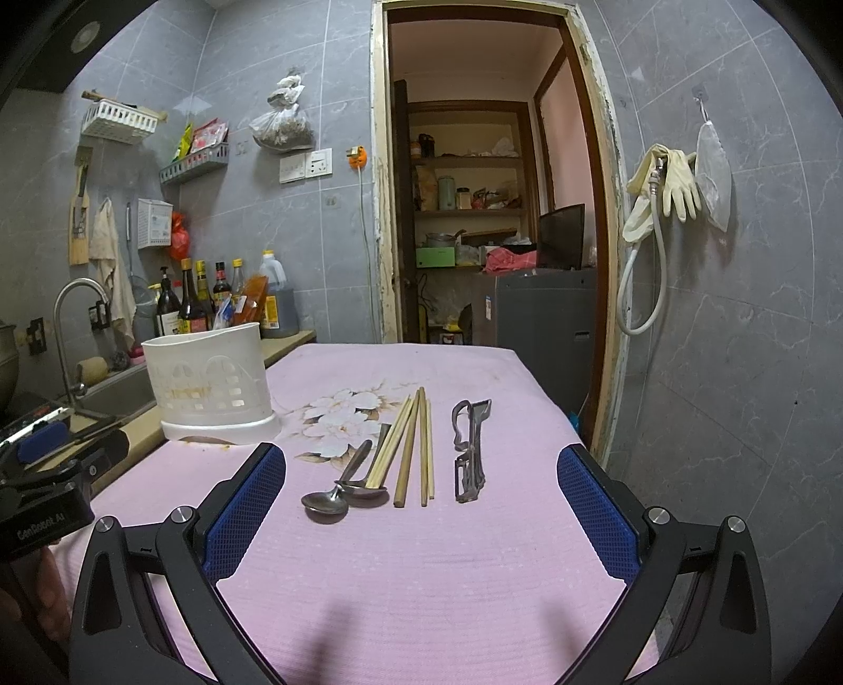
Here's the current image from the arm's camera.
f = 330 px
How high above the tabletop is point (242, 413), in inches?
Its height is 1.3 inches.
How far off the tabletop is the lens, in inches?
It's 7.1 inches up.
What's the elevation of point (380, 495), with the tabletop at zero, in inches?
Its height is 0.0 inches.
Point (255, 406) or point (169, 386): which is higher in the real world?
Point (169, 386) is higher.
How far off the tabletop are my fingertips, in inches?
I'd estimate 4.3 inches.
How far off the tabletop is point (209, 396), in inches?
Its height is 2.2 inches.
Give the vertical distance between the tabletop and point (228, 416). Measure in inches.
It's 1.2 inches up.
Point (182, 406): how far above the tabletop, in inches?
Its height is 1.8 inches.
